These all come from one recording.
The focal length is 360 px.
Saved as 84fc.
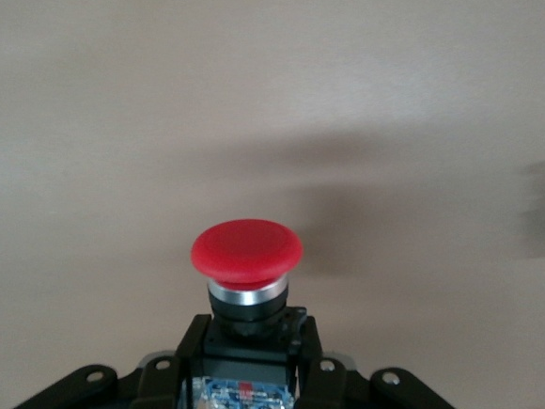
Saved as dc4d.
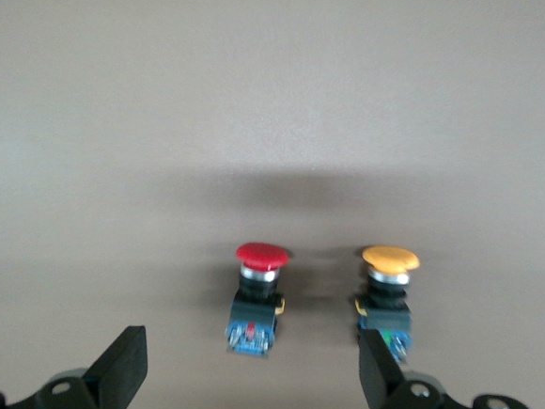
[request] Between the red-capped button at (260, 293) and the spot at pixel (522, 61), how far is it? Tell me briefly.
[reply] Roughly 25.4 cm in a straight line.
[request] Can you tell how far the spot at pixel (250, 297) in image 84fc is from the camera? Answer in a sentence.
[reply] The camera is 12.2 cm from the spot at pixel (250, 297) in image 84fc.
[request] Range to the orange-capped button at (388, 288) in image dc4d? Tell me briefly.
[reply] Estimated at 25.7 cm.
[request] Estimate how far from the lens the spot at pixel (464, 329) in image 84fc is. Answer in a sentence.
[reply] It's about 32.1 cm away.
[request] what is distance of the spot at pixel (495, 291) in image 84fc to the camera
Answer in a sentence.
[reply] Its depth is about 30.8 cm.
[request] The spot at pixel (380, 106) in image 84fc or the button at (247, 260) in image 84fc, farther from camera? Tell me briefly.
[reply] Looks like the spot at pixel (380, 106) in image 84fc.
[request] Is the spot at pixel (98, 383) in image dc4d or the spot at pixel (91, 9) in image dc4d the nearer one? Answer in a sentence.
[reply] The nearer one is the spot at pixel (98, 383) in image dc4d.
